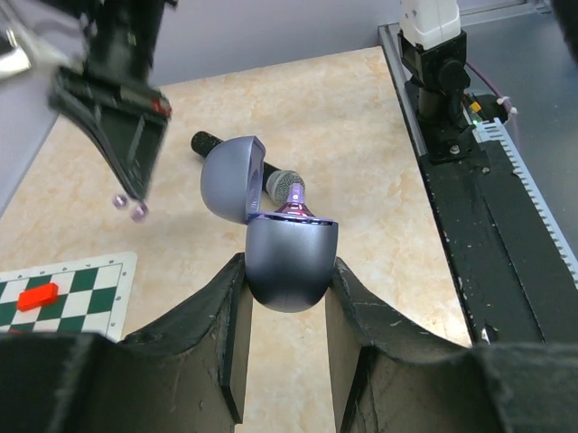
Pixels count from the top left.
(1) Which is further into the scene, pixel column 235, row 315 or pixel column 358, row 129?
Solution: pixel column 358, row 129
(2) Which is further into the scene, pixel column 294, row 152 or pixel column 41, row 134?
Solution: pixel column 41, row 134
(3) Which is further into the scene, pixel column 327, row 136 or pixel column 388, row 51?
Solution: pixel column 388, row 51
